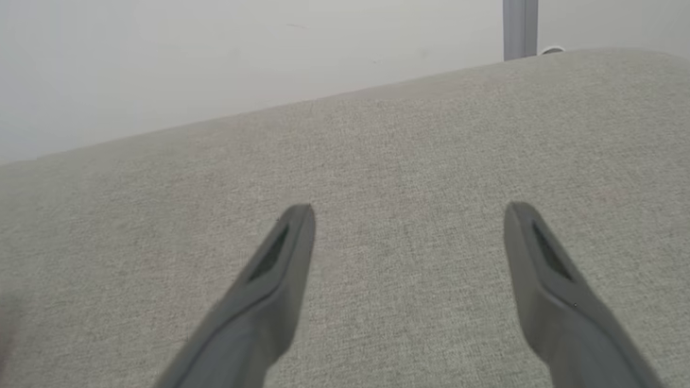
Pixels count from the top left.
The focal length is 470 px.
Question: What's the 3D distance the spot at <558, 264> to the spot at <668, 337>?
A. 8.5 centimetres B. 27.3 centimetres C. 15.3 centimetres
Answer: C

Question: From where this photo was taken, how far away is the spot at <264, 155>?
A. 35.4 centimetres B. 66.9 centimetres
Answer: A

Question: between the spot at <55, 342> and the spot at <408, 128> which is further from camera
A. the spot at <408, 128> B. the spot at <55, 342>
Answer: A

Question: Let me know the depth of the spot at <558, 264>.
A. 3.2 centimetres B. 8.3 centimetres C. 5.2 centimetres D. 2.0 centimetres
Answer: B

